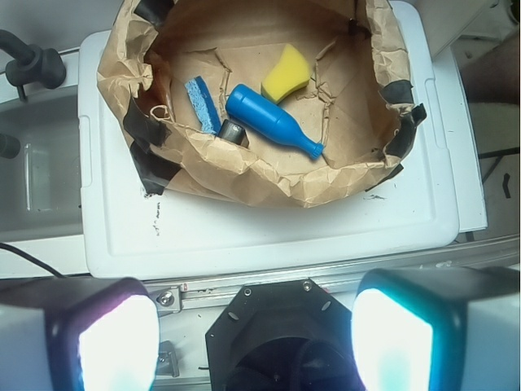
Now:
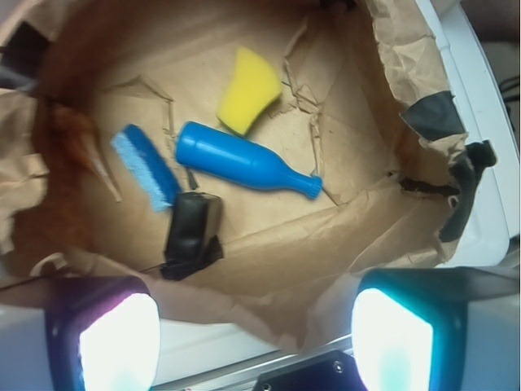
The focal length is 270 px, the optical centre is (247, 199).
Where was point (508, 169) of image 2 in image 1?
[467, 176]
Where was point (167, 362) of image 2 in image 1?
[174, 260]
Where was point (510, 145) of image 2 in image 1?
[471, 159]
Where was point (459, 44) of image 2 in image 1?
[443, 80]
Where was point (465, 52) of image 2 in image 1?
[446, 86]
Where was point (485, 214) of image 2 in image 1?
[442, 204]
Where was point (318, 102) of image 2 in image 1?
[332, 96]
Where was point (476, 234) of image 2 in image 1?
[433, 217]
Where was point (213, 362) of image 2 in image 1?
[210, 268]
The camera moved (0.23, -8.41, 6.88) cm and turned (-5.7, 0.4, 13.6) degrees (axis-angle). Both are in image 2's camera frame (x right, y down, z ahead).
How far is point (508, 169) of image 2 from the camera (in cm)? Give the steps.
In image 1: (467, 176)
Lens distortion: too large to triangulate
Depth by eye: about 21.0 cm
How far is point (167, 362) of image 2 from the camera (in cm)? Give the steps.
In image 1: (174, 260)
Lens distortion: too large to triangulate
Depth by eye: about 21.9 cm
